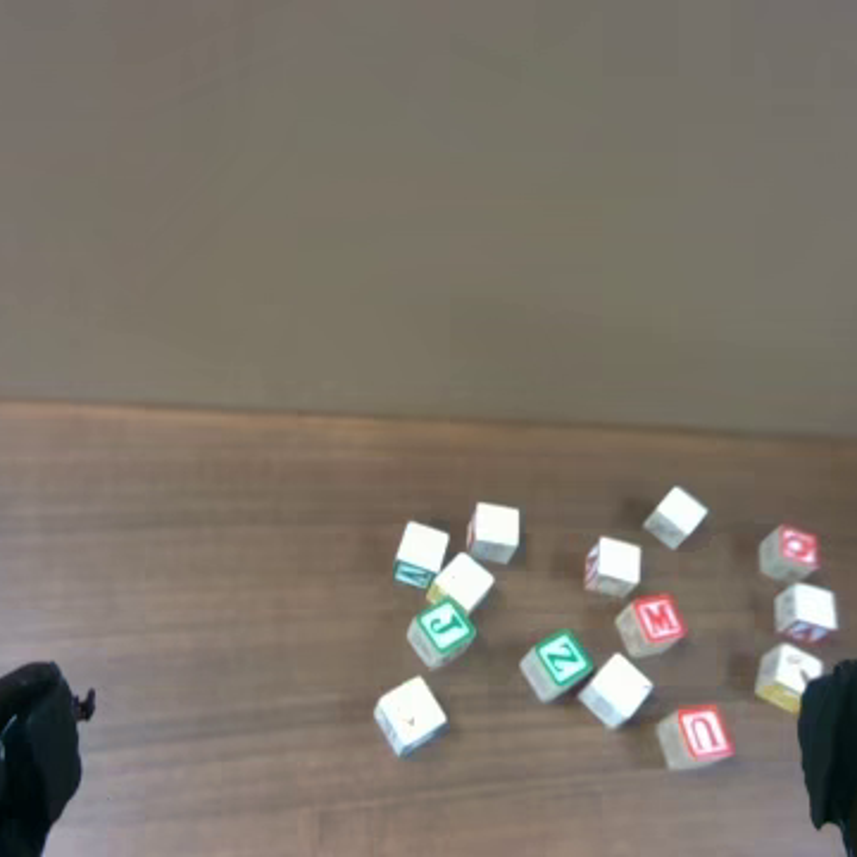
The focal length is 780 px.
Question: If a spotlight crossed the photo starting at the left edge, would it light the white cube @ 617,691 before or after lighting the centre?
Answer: after

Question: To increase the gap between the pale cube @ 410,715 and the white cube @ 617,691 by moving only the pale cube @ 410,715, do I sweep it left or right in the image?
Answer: left

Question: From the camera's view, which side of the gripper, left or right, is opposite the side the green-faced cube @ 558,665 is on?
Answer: left

